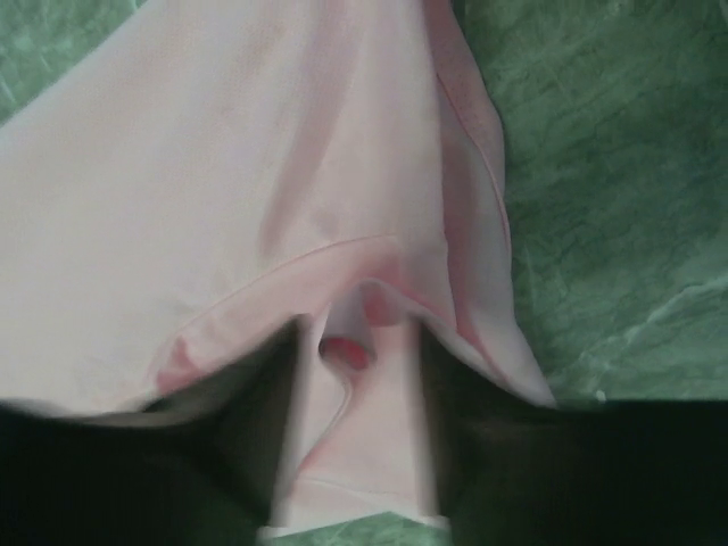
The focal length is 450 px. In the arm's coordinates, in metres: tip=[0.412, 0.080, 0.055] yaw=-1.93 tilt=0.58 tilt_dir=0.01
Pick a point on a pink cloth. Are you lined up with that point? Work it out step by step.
Pink cloth: at (248, 164)
Where the gripper would land: (360, 320)
Error right in the image ≈ -0.055 m
Error up in the image ≈ 0.048 m
Image right, in the arm's axes = (cos(yaw), sin(yaw)) = (cos(-1.93), sin(-1.93)) = (-0.352, -0.936)
Image up, in the arm's axes = (-sin(yaw), cos(yaw)) = (0.936, -0.352)
Move = error right × image right + error up × image up = -0.055 × (-0.352, -0.936) + 0.048 × (0.936, -0.352) = (0.064, 0.035) m
Target = tip + move = (0.412, 0.080) + (0.064, 0.035) = (0.476, 0.115) m
Length of the move = √(0.064² + 0.035²) = 0.073 m
Lined up (within 0.02 m)? 0.073 ≥ 0.02, so no
